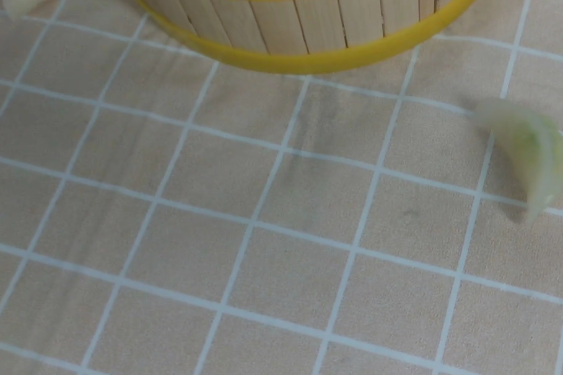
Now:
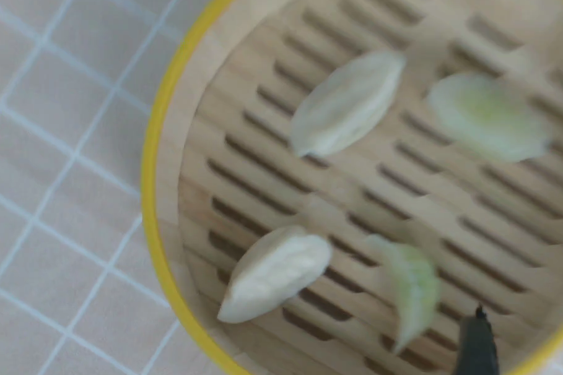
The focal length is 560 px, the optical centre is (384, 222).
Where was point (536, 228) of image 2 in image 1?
out of view
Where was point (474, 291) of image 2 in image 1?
out of view
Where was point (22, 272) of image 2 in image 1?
out of view
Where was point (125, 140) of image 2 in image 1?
out of view
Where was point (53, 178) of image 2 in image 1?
out of view
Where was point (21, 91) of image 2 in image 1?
out of view
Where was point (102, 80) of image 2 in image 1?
out of view
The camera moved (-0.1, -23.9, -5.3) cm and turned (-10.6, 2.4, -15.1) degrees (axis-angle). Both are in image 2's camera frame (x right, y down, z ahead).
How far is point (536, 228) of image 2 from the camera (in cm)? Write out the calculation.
Same point in image 1: out of view, so can't triangulate
Depth ≈ 33.0 cm
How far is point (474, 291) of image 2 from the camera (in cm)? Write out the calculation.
Same point in image 1: out of view, so can't triangulate
Depth ≈ 32.6 cm
